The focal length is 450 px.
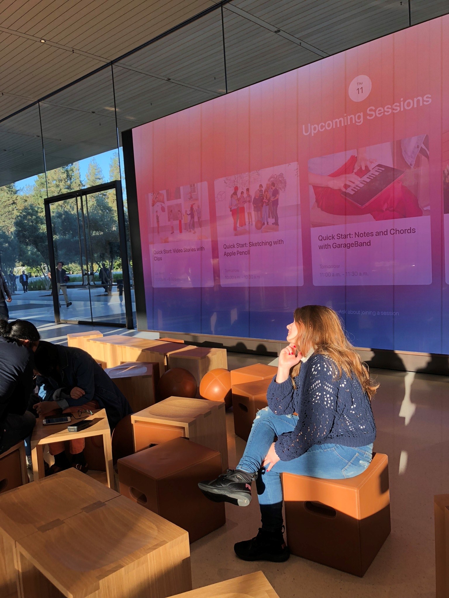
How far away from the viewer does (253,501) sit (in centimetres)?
285

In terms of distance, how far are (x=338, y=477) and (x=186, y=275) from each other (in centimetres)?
609

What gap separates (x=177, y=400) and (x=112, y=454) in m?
0.64

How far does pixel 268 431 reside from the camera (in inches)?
94.3

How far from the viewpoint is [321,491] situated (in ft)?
6.84

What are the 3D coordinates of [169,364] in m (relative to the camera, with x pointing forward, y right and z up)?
(5.19, -0.63, -0.75)

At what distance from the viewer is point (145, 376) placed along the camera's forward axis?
4.45 meters

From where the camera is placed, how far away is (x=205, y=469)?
250 centimetres

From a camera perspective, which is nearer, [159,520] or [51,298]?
[159,520]

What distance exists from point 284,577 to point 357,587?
0.32 meters

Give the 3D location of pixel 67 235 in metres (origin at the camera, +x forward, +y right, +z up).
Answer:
(11.31, -3.93, 1.59)

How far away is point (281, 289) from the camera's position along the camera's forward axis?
21.7ft

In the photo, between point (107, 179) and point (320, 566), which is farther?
point (107, 179)

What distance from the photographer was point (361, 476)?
81.9 inches

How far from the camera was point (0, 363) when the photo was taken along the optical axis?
2.65 m

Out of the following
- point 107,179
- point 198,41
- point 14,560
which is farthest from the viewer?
point 107,179

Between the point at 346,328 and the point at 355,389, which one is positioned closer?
the point at 355,389

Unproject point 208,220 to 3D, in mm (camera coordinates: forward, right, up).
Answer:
(7461, -268, 1300)

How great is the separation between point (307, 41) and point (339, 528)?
7.70 meters

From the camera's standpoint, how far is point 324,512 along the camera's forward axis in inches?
92.7

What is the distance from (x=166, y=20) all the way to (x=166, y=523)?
715 centimetres

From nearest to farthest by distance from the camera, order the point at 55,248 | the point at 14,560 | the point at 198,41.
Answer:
the point at 14,560
the point at 198,41
the point at 55,248

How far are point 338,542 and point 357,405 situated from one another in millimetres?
635
